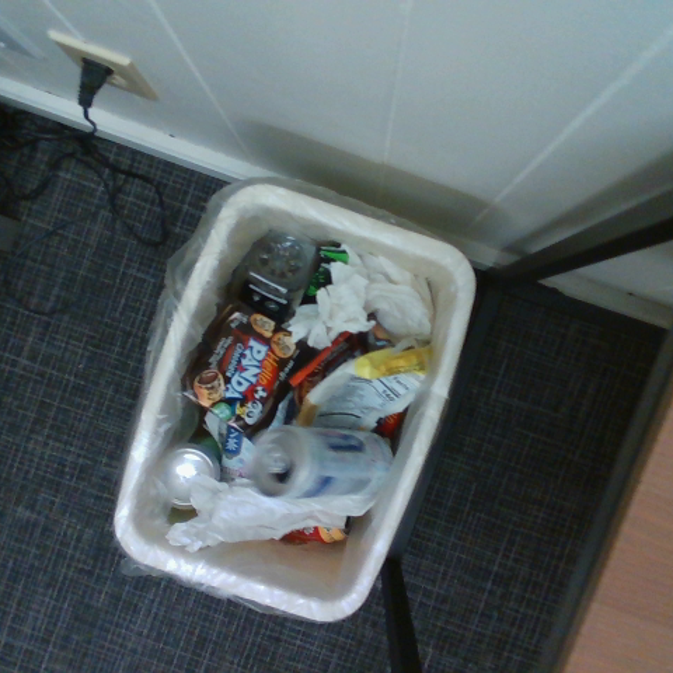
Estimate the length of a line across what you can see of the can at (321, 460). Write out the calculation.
Physical size ≈ 5.1 cm
Endpoints: (319, 496), (324, 429)
Size in pixels = √((324 − 319)² + (496 − 429)²) = 67 px
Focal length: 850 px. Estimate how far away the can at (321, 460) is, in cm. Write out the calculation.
Distance = focal length × physical size ÷ size in pixels = 850 × 5.1 ÷ 67 = 64.7 cm
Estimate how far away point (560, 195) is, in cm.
61.7
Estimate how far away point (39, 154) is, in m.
1.06
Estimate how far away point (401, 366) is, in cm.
62.3
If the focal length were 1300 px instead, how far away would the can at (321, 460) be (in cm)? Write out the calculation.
Distance = focal length × physical size ÷ size in pixels = 1300 × 5.1 ÷ 67 = 99.0 cm
